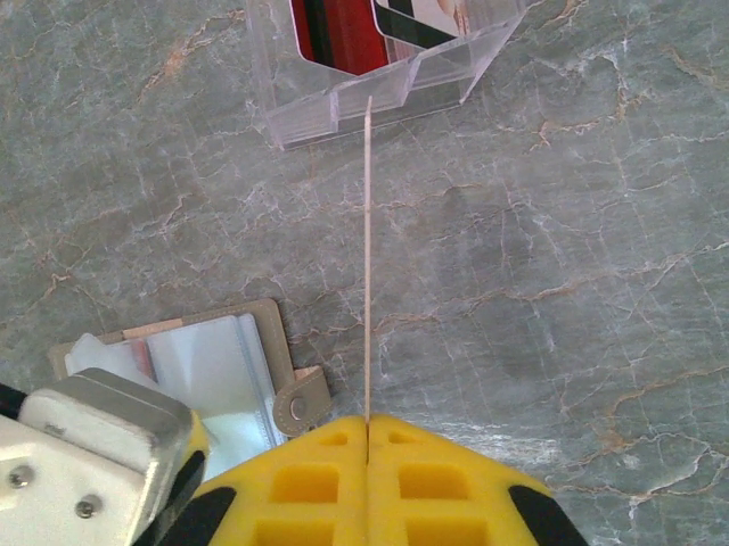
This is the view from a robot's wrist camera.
A string stretched from the spot at pixel (392, 68) to the spot at pixel (299, 189) would measure 8.8cm.
The spot at pixel (392, 68) is at a depth of 15.2cm.
The depth of the spot at pixel (365, 234) is 20.9cm.
